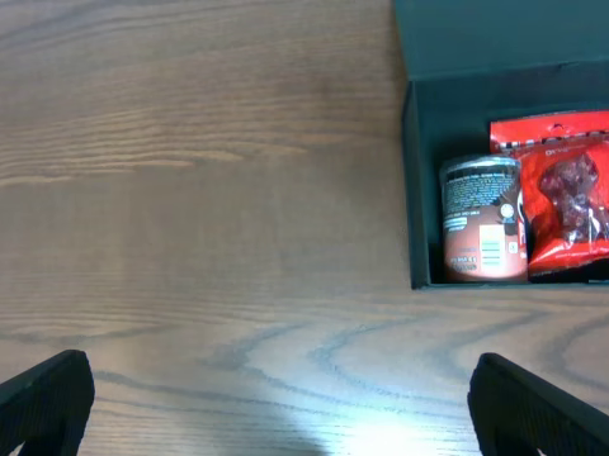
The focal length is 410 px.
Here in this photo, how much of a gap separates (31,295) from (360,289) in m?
0.388

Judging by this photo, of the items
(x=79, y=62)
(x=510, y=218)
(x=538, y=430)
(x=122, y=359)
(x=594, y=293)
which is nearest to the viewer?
(x=538, y=430)

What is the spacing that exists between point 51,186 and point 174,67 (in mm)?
214

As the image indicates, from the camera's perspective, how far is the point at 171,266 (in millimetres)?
451

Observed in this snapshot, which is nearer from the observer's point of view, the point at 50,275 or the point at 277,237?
the point at 277,237

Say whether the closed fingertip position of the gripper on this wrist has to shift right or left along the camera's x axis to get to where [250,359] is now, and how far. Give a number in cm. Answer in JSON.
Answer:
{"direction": "left", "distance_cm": 4.9}

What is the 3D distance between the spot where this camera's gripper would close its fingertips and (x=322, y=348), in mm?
331

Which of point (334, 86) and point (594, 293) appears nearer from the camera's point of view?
point (594, 293)

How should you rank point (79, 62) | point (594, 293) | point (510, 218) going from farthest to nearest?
point (79, 62)
point (594, 293)
point (510, 218)

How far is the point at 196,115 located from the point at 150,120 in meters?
0.059

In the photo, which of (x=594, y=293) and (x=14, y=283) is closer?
(x=594, y=293)

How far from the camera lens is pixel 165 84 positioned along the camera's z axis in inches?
19.37

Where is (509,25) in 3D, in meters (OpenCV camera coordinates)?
(0.179, -0.178, 0.371)

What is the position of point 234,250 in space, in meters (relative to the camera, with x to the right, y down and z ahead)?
(-0.077, 0.024, 0.444)

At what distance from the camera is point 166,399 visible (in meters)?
0.426

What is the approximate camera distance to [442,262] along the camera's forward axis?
1.349ft

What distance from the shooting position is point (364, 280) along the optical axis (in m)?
0.419

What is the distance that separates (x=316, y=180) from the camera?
44.4 centimetres

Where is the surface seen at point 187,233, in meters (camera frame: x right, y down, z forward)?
(-0.132, 0.006, 0.455)

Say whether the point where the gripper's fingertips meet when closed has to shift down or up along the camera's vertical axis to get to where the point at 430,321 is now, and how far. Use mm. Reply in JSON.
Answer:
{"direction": "down", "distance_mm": 56}

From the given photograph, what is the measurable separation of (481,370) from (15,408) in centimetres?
9.2

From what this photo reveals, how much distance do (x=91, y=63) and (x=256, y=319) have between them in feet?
1.288

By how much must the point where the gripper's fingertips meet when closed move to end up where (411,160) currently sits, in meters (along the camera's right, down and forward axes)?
(0.108, -0.098, 0.302)

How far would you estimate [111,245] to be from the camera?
46.6 centimetres

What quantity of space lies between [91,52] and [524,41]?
1.625 feet

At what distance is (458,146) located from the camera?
0.423 metres

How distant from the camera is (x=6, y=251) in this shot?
486mm
